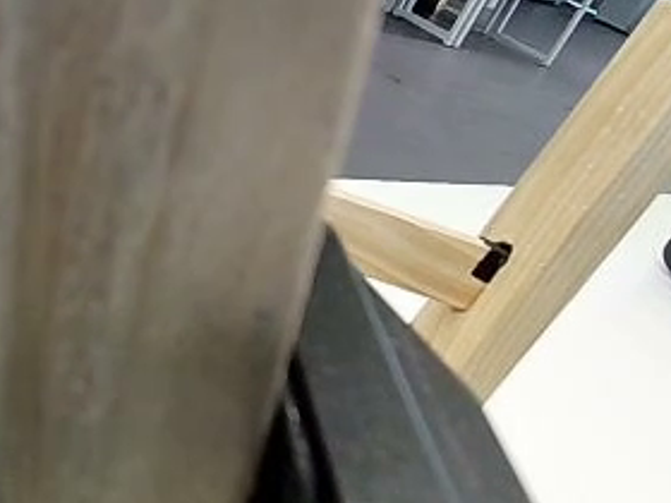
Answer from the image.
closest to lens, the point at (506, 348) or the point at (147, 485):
the point at (147, 485)
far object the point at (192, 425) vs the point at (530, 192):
the point at (530, 192)
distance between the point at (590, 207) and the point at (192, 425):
142 mm
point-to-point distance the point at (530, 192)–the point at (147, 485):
150 mm
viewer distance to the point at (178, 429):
62 mm
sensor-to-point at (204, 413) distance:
61 mm
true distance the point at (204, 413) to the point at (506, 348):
146 mm
